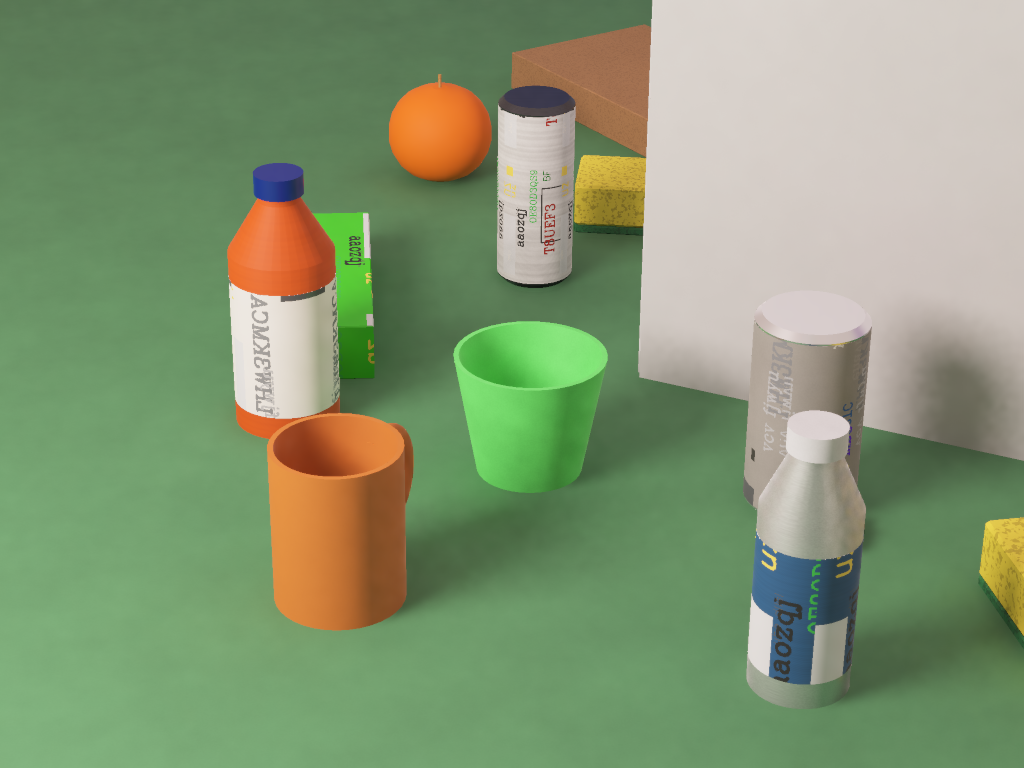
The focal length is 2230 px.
### Camera-to-can at <803, 375> range?
4.1 feet

### What's the distance from my viewpoint to the mug at <339, 519>?
3.8 feet

### Tell me the distance from the viewpoint to the bottle at <282, 307>.
4.4 feet

